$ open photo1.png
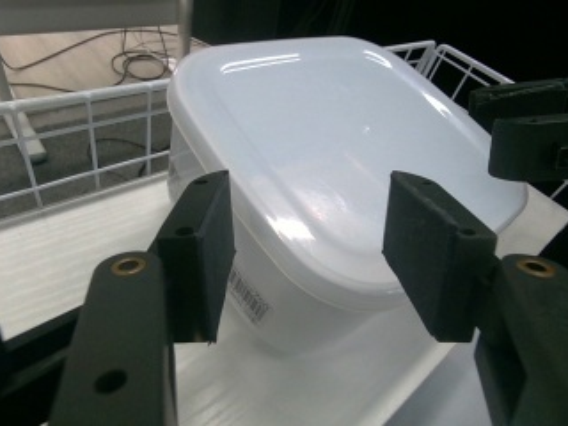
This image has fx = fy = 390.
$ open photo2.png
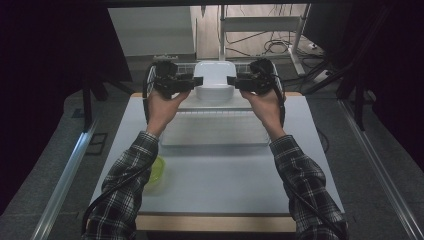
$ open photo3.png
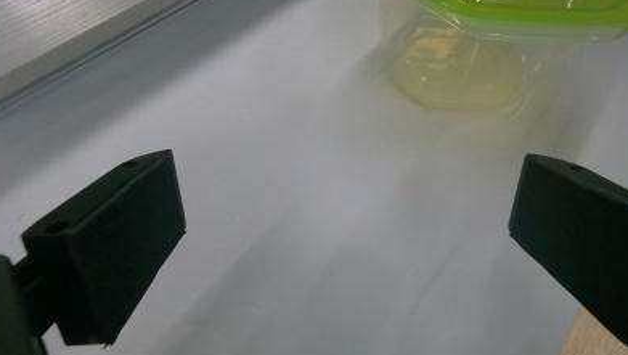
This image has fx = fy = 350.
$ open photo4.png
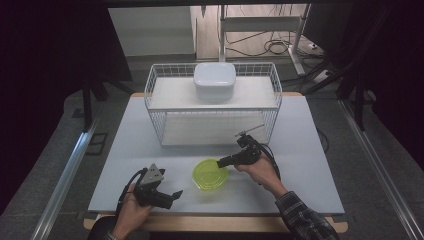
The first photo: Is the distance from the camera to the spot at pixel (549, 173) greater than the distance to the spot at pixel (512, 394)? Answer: yes
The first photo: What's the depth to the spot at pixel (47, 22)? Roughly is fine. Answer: The camera is 1303 millimeters from the spot at pixel (47, 22).
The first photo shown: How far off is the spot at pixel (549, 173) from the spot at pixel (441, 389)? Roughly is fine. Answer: It comes to 296 millimeters.
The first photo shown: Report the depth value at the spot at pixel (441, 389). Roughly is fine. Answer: The spot at pixel (441, 389) sits about 371 millimeters away.
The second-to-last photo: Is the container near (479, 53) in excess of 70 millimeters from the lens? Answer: yes
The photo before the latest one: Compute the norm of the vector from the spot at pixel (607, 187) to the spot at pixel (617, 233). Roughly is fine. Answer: About 10 millimeters.
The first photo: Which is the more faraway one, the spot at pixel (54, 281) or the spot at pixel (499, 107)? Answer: Probably the spot at pixel (499, 107).
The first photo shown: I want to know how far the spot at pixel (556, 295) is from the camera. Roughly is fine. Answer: Estimated at 64 millimeters.
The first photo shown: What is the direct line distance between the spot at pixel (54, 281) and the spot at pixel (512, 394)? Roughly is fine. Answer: Roughly 158 millimeters.
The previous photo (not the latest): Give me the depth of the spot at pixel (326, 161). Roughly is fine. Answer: 151 millimeters.
